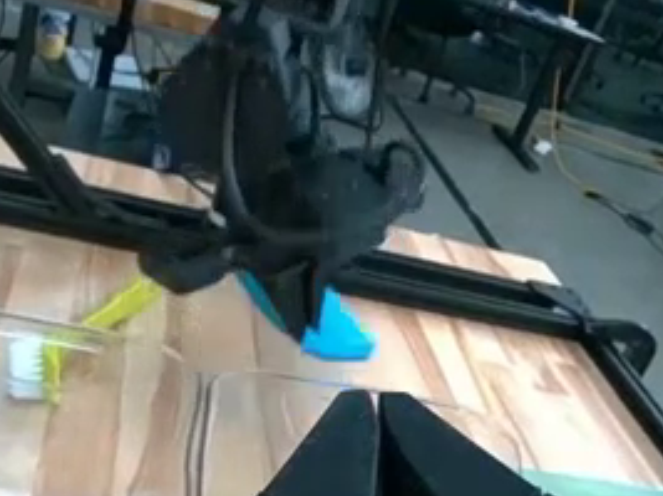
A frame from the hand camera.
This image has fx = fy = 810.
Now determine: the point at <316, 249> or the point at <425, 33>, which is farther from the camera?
point at <425, 33>
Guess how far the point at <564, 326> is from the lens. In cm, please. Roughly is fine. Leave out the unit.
83
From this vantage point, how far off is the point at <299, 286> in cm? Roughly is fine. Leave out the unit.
49
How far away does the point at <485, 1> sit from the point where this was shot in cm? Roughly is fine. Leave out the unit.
459
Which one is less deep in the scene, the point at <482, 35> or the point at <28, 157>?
point at <28, 157>
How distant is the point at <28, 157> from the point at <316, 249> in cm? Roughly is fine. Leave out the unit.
33
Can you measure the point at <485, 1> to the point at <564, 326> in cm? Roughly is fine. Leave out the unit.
408
